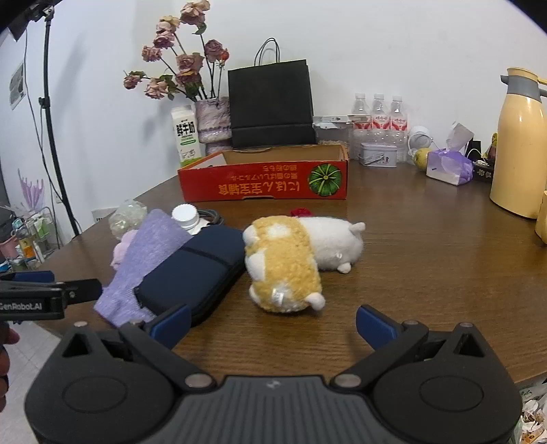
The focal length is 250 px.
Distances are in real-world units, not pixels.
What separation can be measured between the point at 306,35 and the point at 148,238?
815 mm

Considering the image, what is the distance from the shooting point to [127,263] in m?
0.25

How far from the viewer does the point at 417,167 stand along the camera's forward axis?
621mm

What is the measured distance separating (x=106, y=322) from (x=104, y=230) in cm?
31.1

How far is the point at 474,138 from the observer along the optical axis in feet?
2.08

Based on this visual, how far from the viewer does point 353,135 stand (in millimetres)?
704

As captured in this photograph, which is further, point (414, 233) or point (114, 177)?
point (114, 177)

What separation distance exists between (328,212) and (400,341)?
33.4 cm

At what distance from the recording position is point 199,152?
2.532 ft

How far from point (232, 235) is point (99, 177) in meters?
1.23

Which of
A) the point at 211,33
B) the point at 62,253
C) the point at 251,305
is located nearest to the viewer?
the point at 251,305

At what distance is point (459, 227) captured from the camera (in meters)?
0.32

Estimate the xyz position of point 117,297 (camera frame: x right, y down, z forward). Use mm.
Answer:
(-163, 53, 224)

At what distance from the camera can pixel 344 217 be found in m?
0.37

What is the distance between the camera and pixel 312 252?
21.9 centimetres

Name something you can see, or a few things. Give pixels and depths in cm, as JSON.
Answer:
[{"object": "case", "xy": [195, 270], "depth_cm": 22.6}, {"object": "plush", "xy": [284, 266], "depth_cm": 18.7}]

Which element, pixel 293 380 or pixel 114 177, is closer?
pixel 293 380

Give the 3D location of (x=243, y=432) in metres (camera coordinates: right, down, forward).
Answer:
(-0.006, 0.036, 0.039)
